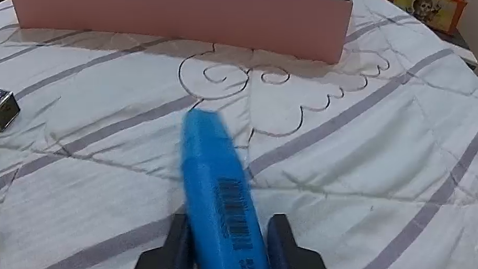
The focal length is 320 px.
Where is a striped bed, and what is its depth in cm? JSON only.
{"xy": [339, 152], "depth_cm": 14.6}
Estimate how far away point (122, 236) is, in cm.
11.7
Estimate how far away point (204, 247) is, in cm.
9.9
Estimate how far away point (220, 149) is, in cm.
12.3
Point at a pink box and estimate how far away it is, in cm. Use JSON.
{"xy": [182, 10], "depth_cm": 20.2}
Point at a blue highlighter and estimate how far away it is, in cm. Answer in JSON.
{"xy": [229, 236], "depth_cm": 10.0}
